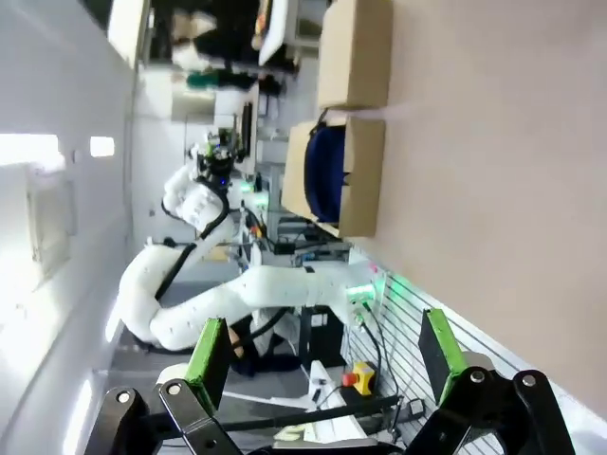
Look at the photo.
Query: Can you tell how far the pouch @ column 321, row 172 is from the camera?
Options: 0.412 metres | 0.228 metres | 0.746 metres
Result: 0.746 metres
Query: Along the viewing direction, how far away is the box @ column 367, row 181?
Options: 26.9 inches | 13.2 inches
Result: 26.9 inches
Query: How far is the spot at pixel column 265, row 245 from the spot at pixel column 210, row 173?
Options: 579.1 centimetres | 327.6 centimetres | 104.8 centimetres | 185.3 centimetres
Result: 185.3 centimetres
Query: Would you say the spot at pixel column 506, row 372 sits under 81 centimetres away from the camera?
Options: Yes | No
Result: Yes
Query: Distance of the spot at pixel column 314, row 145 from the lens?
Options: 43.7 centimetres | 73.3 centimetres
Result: 73.3 centimetres
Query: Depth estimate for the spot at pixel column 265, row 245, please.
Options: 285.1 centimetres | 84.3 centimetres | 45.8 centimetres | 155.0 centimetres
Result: 285.1 centimetres
